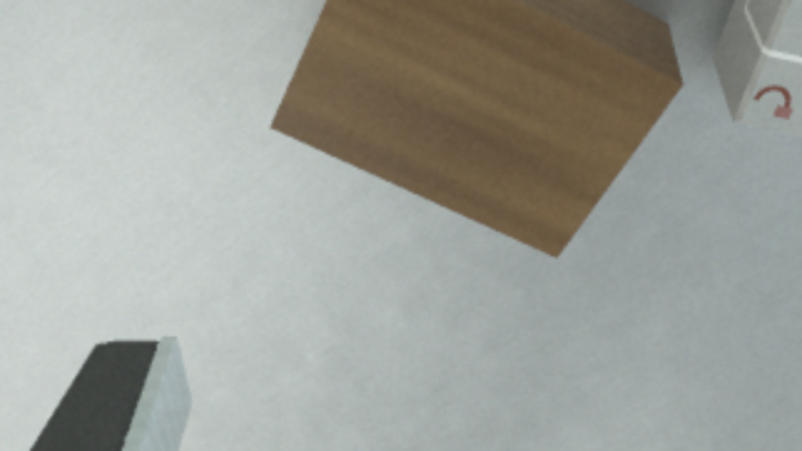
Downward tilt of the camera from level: 52°
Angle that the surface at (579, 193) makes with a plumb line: 90°
